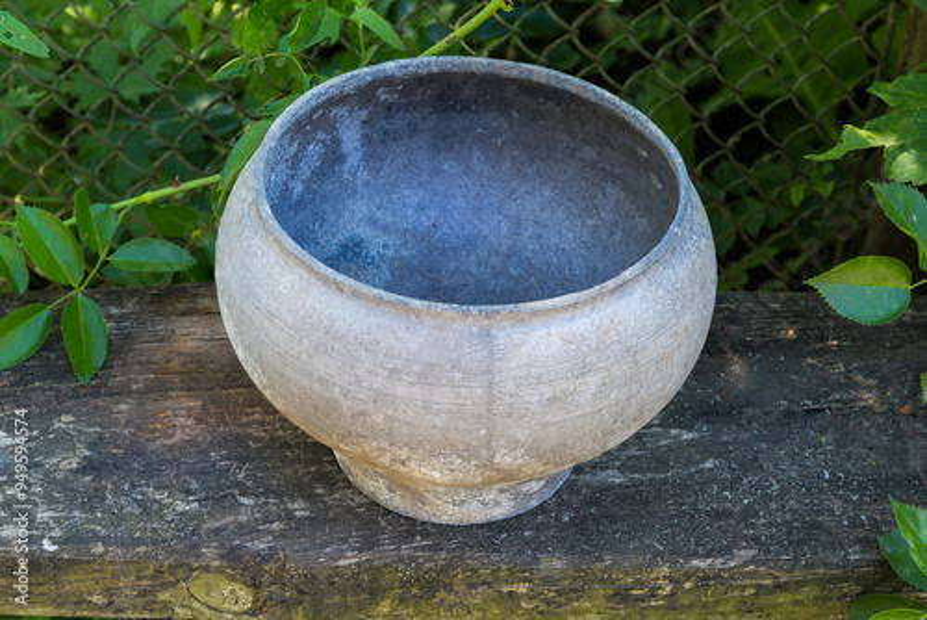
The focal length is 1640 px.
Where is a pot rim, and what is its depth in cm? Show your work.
Pixel: (499, 71)
Edge pixels: (254, 160), (692, 190)
Size in pixels = sqrt((692 - 254)**2 + (190 - 160)**2) = 439 px
Physical size ~ 22.6 cm
Depth = focal length * physical size / size in pixels = 1640 * 22.6 / 439 = 84.4 cm
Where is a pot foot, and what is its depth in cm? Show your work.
Pixel: (451, 496)
Edge pixels: (355, 485), (549, 496)
Size in pixels = sqrt((549 - 355)**2 + (496 - 485)**2) = 194 px
Physical size ~ 10.2 cm
Depth = focal length * physical size / size in pixels = 1640 * 10.2 / 194 = 86.2 cm
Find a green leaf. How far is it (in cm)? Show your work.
Pixel: (866, 288)
Edge pixels: (807, 283), (909, 290)
Size in pixels = sqrt((909 - 807)**2 + (290 - 283)**2) = 102 px
Physical size ~ 5.1 cm
Depth = focal length * physical size / size in pixels = 1640 * 5.1 / 102 = 82.0 cm
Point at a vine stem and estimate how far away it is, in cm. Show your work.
Pixel: (158, 193)
Edge pixels: (65, 221), (221, 175)
Size in pixels = sqrt((221 - 65)**2 + (221 - 175)**2) = 163 px
Physical size ~ 9.5 cm
Depth = focal length * physical size / size in pixels = 1640 * 9.5 / 163 = 95.6 cm
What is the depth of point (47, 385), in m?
0.924
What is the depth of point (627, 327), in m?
0.734
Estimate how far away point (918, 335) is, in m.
0.983
